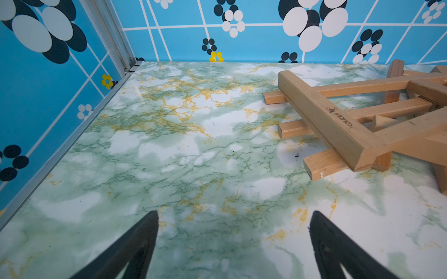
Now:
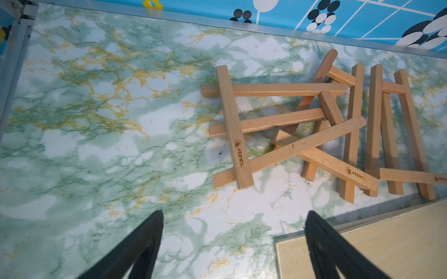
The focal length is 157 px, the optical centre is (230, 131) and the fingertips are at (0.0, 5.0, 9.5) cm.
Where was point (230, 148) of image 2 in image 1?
[323, 119]
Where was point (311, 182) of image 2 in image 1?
out of view
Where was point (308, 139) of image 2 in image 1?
[430, 115]
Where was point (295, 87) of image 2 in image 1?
[372, 82]
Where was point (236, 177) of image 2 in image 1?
[343, 150]
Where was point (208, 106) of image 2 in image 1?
[272, 112]
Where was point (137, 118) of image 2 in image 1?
[201, 122]
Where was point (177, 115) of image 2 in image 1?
[240, 120]
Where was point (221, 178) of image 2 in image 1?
[317, 160]
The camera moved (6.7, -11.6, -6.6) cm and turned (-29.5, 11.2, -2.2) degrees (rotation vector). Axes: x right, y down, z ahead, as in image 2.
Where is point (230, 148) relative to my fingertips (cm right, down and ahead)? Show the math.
Match in image 1: (323, 119)
Lens distortion: small
Corrected for the turn = (323, 119) rotated by (29.5, -11.2, 2.2) degrees = (299, 35)
Parallax in y = 35 - 148 = -113 px
Pixels from centre = 35 - 131 = -96 px
Depth = (focal length × move down - pixels from centre × move ahead) / parallax = (157 × (-11.6) - (-96) × (-6.6)) / (-113) = (-1821.2 - 633.6) / (-113) = -2454.8 / (-113) = 21.7 cm
Right of the camera = (x - centre x) × depth / focal length = (230 - 230) × 21.7 / 157 = 0.0 cm
Down from the camera = (y - centre y) × depth / focal length = (148 - 131) × 21.7 / 157 = 2.3 cm
Offset = (right, down, depth) - fingertips = (0.0, 2.3, 21.7) - (0.0, 5.0, 9.5) = (0.0, -2.7, 12.2) cm
Between the fingers? no
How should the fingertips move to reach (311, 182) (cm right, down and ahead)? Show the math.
Match in image 1: out of view, so can't triangulate
Depth by eye ≈ 30.6 cm
Right of the camera ≈ 15.8 cm
Down from the camera ≈ 9.4 cm
Offset = (right, down, depth) - fingertips = (15.8, 9.4, 30.6) - (0.0, 5.0, 9.5) = (15.8, 4.4, 21.1) cm
Between the fingers? no
